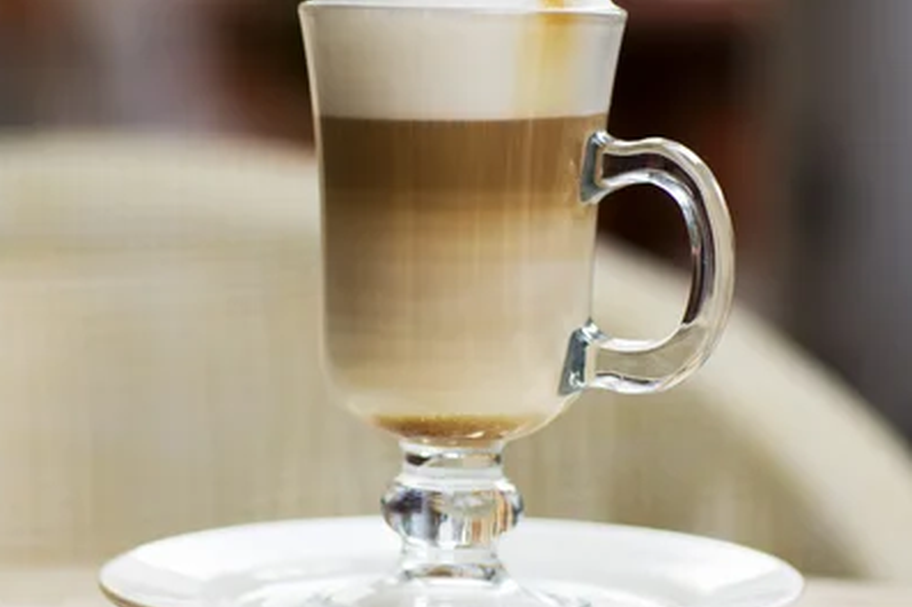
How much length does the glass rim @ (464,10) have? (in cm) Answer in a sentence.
Measured along its longest side, the glass rim @ (464,10) is about 7.6 cm.
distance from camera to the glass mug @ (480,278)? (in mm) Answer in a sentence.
The distance between the lens and the glass mug @ (480,278) is 875 mm.
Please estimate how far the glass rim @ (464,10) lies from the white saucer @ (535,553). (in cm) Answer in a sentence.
The actual distance between the glass rim @ (464,10) and the white saucer @ (535,553) is close to 16.0 cm.
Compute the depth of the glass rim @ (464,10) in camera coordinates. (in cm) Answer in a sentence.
In this image, the depth of the glass rim @ (464,10) is roughly 85.2 cm.
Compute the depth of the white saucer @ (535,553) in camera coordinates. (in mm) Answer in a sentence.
The white saucer @ (535,553) sits 943 mm from the camera.
